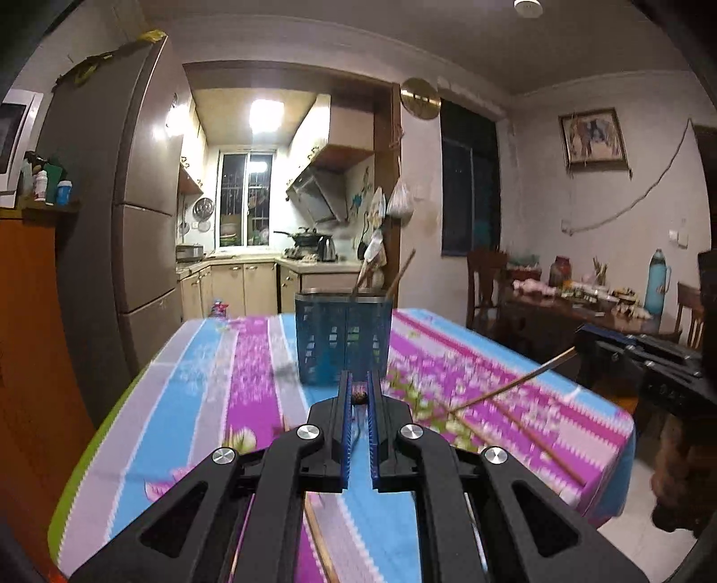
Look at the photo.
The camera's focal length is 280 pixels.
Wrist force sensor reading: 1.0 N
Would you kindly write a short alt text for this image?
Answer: A robot gripper above a brightly covered table with a basket and wooden sticks in a home.
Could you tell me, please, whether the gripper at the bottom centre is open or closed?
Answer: It is nearly closed, with only a narrow gap between its fingers.
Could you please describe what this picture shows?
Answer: A black gripper reaches over a table with a colourful striped floral cloth, where thin wooden sticks lie near a dark blue basket, with a kitchen and a tall fridge in the background.
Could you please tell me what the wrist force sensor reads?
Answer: It reads 1.0 N.
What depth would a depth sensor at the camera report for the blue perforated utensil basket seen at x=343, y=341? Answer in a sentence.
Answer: It's about 41.4 cm away.
